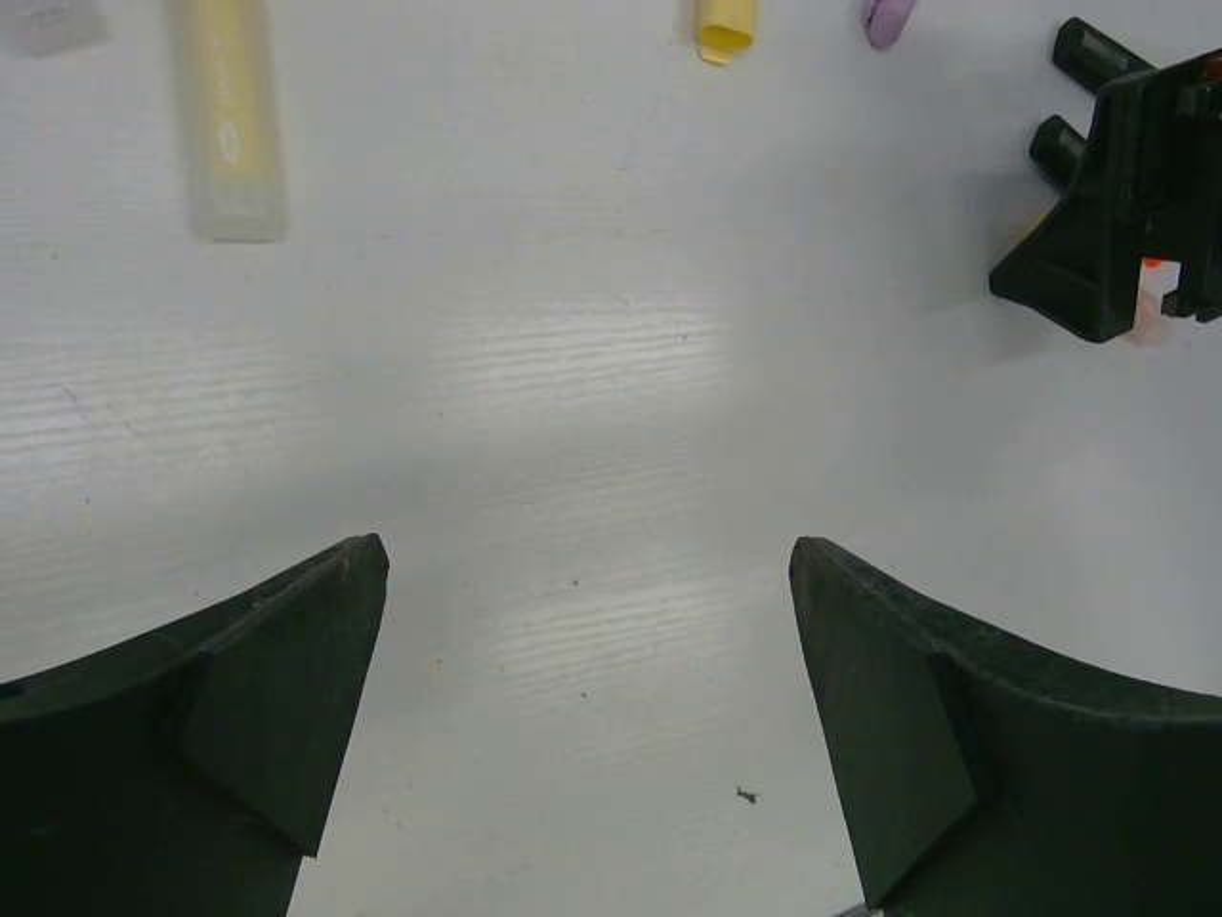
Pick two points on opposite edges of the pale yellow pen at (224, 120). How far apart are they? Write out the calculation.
Real size ≈ 2.8 cm
Edge pixels: (182, 125), (275, 115)
Apparent size = √((275 − 182)² + (125 − 115)²) = 94 px
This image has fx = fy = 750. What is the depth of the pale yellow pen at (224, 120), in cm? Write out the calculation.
Depth = focal length × real size / apparent size = 750 × 2.8 / 94 = 22.3 cm
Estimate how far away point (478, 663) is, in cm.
27.7
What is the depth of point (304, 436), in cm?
25.2
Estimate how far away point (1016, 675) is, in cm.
7.7
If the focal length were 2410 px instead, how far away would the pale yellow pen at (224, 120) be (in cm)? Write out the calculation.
Depth = focal length × real size / apparent size = 2410 × 2.8 / 94 = 71.8 cm
